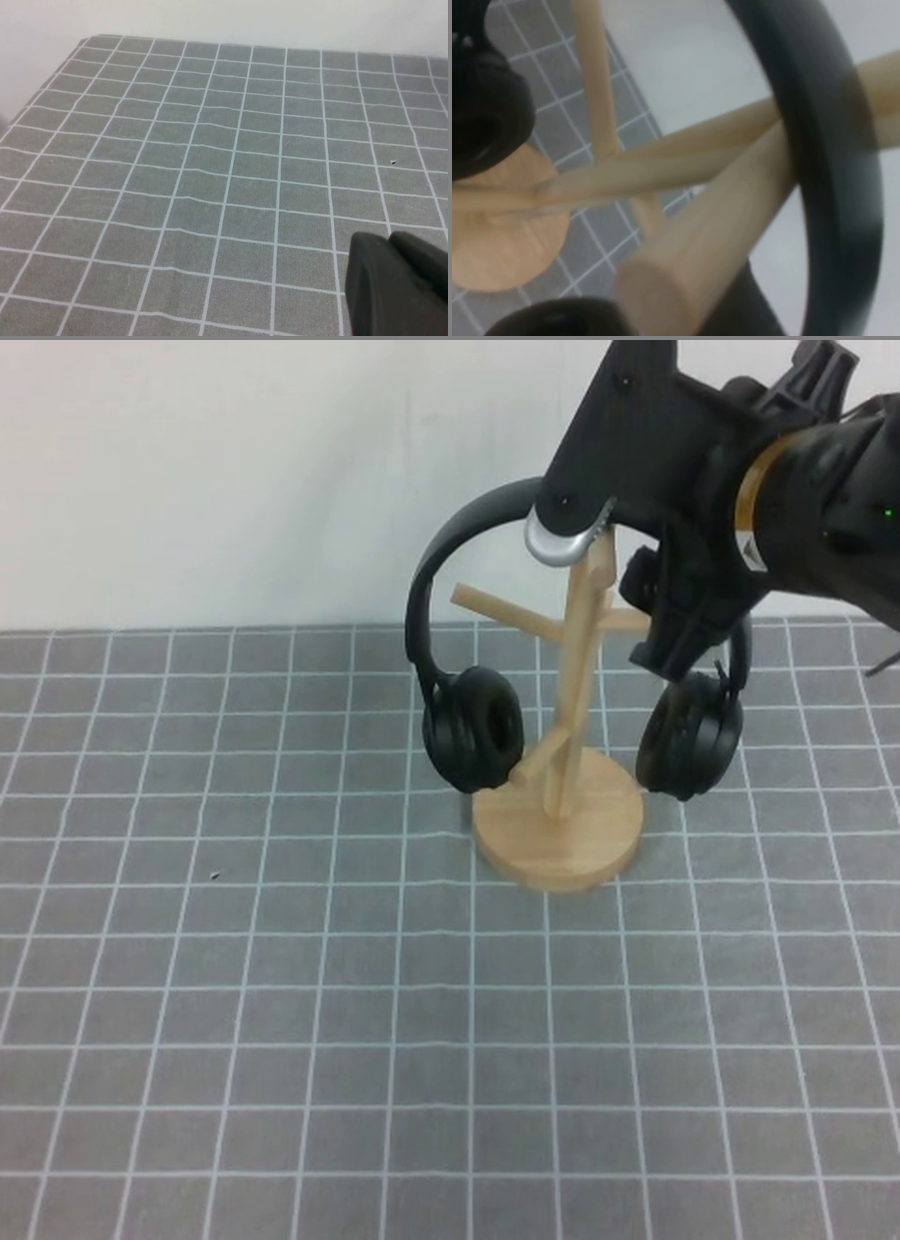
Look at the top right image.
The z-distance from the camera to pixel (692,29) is 451mm.
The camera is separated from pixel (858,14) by 334mm.
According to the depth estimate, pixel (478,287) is 294mm from the camera.
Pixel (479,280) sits 295mm from the camera.
